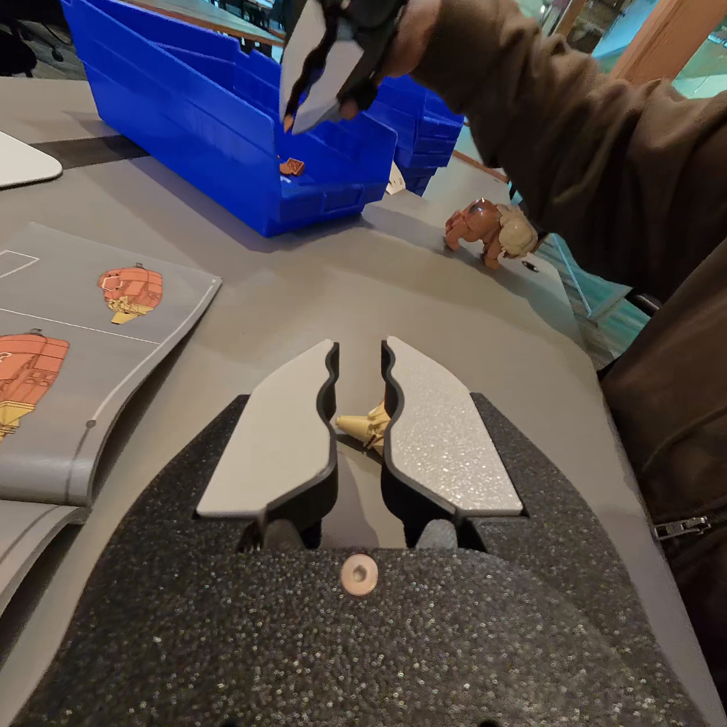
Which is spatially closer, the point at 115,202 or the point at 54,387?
the point at 54,387

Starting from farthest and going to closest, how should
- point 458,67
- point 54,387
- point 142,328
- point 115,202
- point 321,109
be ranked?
point 458,67
point 321,109
point 115,202
point 142,328
point 54,387

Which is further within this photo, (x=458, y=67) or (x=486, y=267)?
(x=486, y=267)

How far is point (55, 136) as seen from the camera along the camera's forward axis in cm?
30.3

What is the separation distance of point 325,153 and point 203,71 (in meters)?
0.189

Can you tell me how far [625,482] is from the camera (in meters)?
0.255

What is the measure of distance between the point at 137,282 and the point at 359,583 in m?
0.242

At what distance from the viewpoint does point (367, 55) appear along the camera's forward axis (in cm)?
27.4

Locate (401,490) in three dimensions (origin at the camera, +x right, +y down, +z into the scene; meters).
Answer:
(0.009, 0.029, 0.070)

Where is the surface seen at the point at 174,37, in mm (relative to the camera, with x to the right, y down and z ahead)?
(-227, -392, 371)

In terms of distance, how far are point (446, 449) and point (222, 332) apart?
18.8cm

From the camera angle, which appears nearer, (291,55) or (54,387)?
(54,387)

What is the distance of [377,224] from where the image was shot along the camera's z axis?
0.436 meters

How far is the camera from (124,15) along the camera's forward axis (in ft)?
1.066

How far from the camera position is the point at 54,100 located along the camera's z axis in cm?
35.1

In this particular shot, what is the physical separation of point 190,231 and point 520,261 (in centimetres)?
51.3

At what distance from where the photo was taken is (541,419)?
273 mm

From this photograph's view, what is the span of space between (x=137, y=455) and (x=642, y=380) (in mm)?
398

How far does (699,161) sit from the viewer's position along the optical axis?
0.942 feet

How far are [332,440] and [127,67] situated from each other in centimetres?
41.9

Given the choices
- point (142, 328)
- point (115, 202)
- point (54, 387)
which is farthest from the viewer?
point (115, 202)

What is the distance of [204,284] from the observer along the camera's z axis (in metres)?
0.236

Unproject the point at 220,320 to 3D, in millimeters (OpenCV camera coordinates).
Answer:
(-103, -31, 221)
